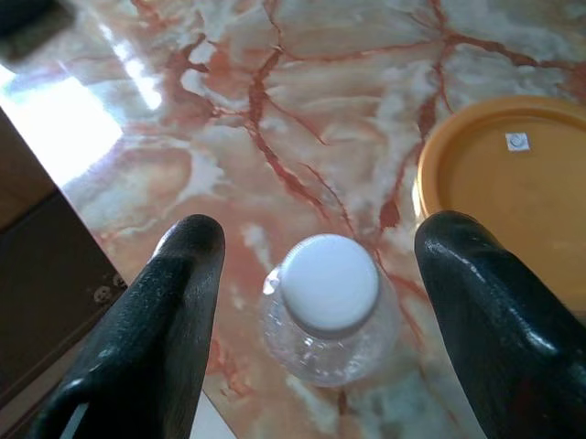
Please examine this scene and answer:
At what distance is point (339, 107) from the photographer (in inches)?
12.17

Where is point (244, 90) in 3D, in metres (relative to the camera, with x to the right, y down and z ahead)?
(-0.047, -0.114, 0.328)

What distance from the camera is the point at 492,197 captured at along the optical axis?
0.691ft

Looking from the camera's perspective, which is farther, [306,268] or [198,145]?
[198,145]

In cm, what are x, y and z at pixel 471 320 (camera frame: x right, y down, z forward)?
(3.5, 2.0, 7.4)

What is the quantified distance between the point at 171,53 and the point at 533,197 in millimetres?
330

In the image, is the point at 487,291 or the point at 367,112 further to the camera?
the point at 367,112

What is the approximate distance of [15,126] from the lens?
1.120 feet

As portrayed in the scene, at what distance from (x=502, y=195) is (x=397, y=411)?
137 mm

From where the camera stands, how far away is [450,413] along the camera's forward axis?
0.683ft

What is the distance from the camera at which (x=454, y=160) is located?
0.216 m

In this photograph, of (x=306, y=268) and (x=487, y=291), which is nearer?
(x=487, y=291)

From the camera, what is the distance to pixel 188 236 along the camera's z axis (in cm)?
9.1

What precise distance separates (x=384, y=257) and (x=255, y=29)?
10.17 inches

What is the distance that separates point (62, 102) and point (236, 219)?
220 millimetres

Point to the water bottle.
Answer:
[331,309]

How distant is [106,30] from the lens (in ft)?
1.259

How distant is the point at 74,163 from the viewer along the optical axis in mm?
314
